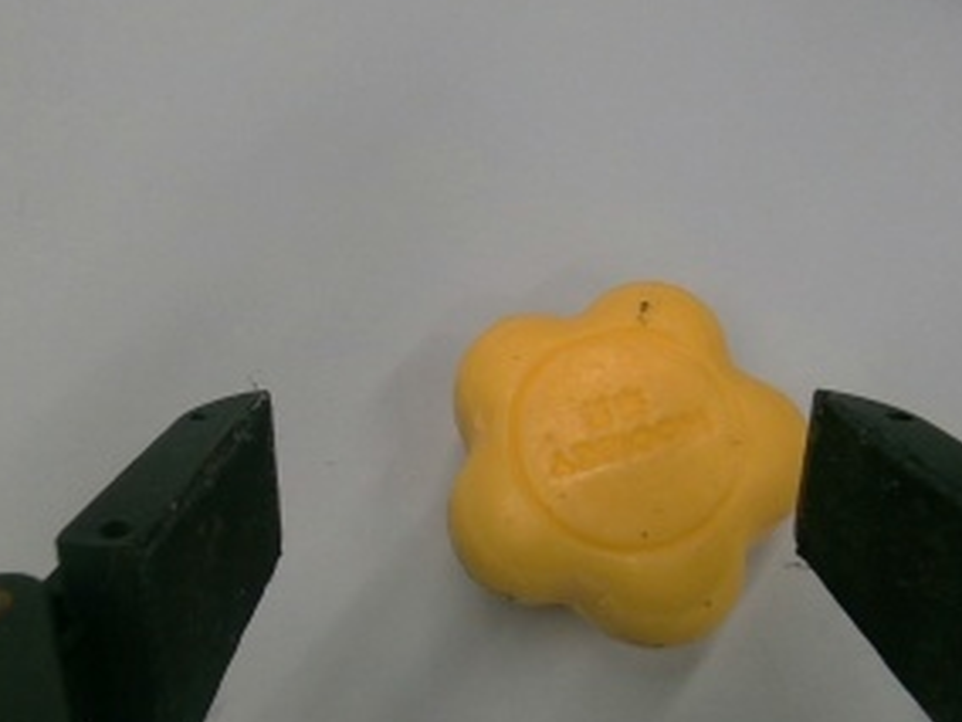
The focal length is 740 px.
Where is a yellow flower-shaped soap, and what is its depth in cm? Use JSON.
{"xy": [628, 479], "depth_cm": 12.1}
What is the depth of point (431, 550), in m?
0.153
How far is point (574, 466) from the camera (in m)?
0.122
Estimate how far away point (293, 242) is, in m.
0.183
